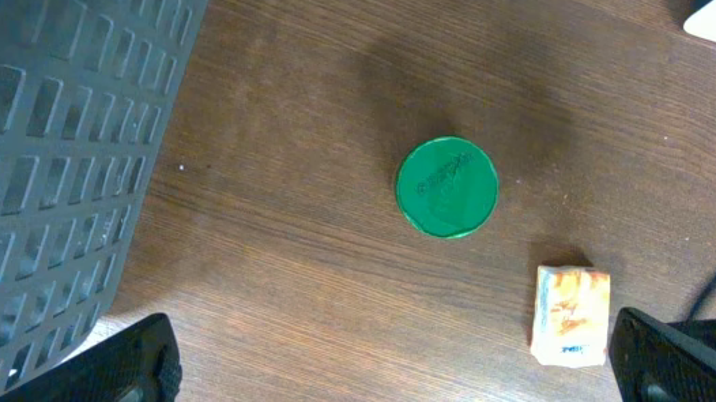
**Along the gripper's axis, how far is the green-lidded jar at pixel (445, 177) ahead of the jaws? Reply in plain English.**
It's 7.3 in.

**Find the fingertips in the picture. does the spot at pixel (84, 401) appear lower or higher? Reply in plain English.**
In the picture, the spot at pixel (84, 401) appears lower than the fingertips.

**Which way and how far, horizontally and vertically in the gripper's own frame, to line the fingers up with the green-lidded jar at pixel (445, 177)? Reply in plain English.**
Move 1.2 in right and 2.1 in down.

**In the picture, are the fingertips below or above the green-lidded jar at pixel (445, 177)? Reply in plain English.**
The fingertips appear below the green-lidded jar at pixel (445, 177) in the picture.

